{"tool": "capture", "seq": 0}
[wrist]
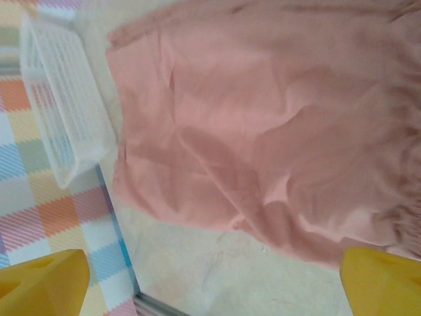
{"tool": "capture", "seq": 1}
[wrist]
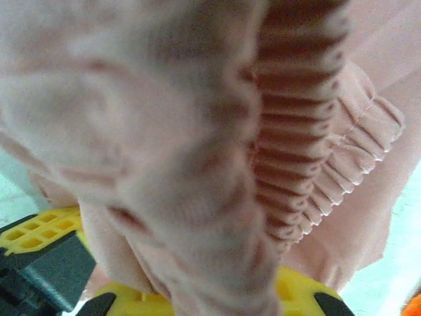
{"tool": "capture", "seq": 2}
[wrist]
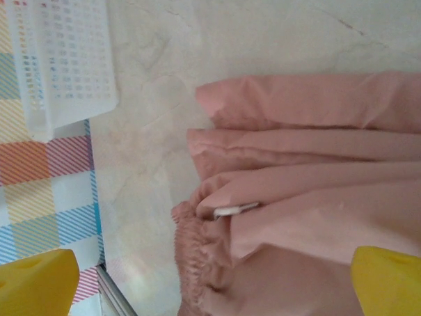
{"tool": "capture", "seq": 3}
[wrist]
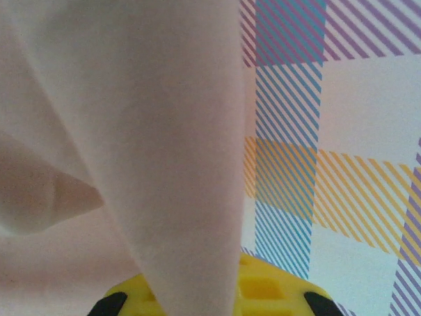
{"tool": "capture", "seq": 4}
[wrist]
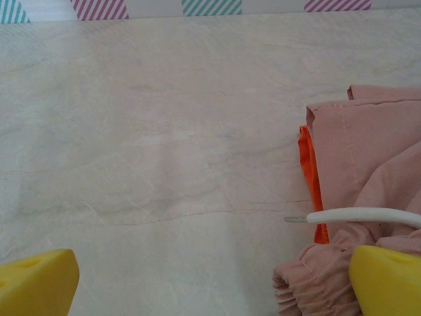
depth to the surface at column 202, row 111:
264 millimeters
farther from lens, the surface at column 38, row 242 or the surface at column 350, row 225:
The surface at column 38, row 242
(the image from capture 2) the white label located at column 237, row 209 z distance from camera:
188 millimeters
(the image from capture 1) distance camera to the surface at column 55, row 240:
171 millimeters
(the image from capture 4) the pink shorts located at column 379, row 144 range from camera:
150 millimeters
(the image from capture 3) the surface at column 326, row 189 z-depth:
289 millimeters
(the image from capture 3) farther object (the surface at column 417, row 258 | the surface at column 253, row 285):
The surface at column 417, row 258
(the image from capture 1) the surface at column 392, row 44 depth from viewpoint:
188 millimeters
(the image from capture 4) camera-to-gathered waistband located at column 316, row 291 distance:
99 millimeters
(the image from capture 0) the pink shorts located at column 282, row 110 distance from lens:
242 millimeters
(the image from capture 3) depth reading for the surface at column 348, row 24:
240 millimeters
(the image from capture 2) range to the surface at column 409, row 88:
124 millimeters
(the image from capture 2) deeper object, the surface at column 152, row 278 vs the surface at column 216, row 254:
The surface at column 152, row 278
